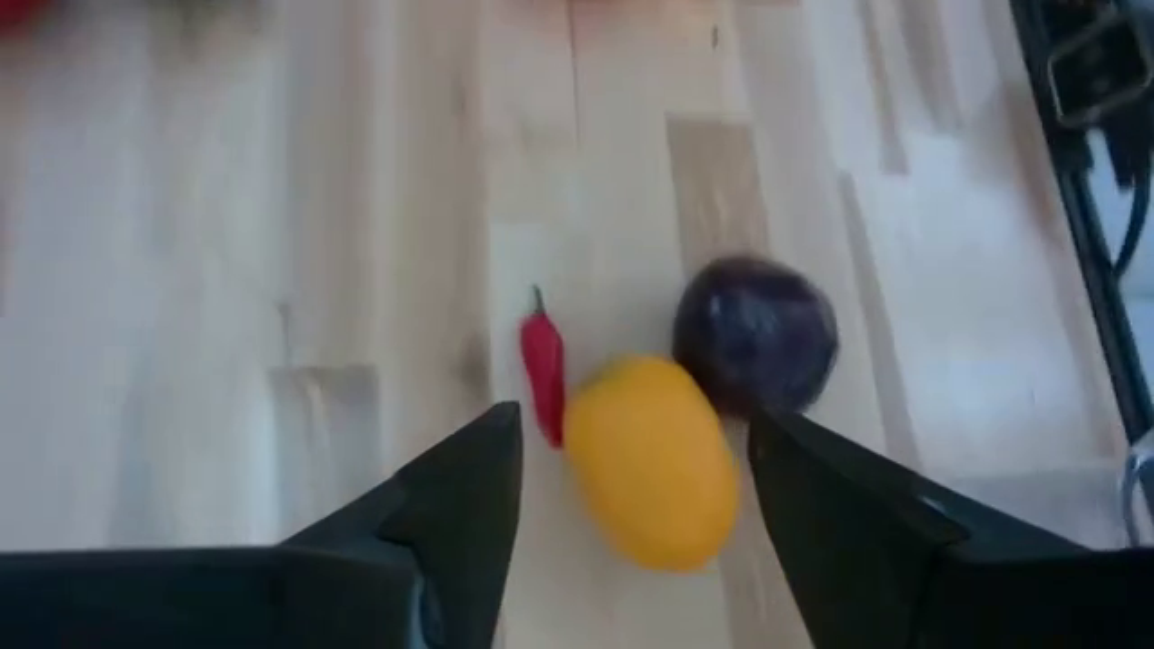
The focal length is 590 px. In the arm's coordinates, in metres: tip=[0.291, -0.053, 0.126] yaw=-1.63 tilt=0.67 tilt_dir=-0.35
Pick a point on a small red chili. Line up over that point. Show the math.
Small red chili: pixel (543, 368)
Where the gripper would land: (538, 468)
Offset right in the image ~ 0.000 m
Offset up in the image ~ 0.038 m
Image right, in the arm's axes = (cos(yaw), sin(yaw)) = (cos(-1.63), sin(-1.63)) = (-0.059, -0.998)
Image up, in the arm's axes = (-sin(yaw), cos(yaw)) = (0.998, -0.059)
Move = offset right * image right + offset up * image up = 0.000 * (-0.059, -0.998) + 0.038 * (0.998, -0.059) = (0.038, -0.002) m
Goal = tip + move = (0.291, -0.053) + (0.038, -0.002) = (0.329, -0.055) m
Distance to move = sqrt(0.038**2 + (-0.002)**2) = 0.038 m
Lined up to begin with (within 0.02 m)? 0.038 >= 0.02, so no
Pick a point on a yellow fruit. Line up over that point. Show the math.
Yellow fruit: pixel (650, 458)
Where the gripper would land: (538, 468)
Offset right in the image ~ 0.030 m
Offset up in the image ~ 0.001 m
Image right, in the arm's axes = (cos(yaw), sin(yaw)) = (cos(-1.63), sin(-1.63)) = (-0.059, -0.998)
Image up, in the arm's axes = (-sin(yaw), cos(yaw)) = (0.998, -0.059)
Move = offset right * image right + offset up * image up = 0.030 * (-0.059, -0.998) + 0.001 * (0.998, -0.059) = (-0.001, -0.030) m
Goal = tip + move = (0.291, -0.053) + (-0.001, -0.030) = (0.290, -0.083) m
Distance to move = sqrt((-0.001)**2 + (-0.030)**2) = 0.030 m
Lined up to begin with (within 0.02 m)? 0.030 >= 0.02, so no
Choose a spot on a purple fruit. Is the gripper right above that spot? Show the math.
Purple fruit: pixel (756, 338)
Where the gripper would land: (538, 468)
Offset right in the image ~ 0.070 m
Offset up in the image ~ 0.043 m
Image right, in the arm's axes = (cos(yaw), sin(yaw)) = (cos(-1.63), sin(-1.63)) = (-0.059, -0.998)
Image up, in the arm's axes = (-sin(yaw), cos(yaw)) = (0.998, -0.059)
Move = offset right * image right + offset up * image up = 0.070 * (-0.059, -0.998) + 0.043 * (0.998, -0.059) = (0.039, -0.072) m
Goal = tip + move = (0.291, -0.053) + (0.039, -0.072) = (0.330, -0.125) m
Distance to move = sqrt(0.039**2 + (-0.072)**2) = 0.082 m
Lined up (within 0.02 m)? 0.082 >= 0.02, so no
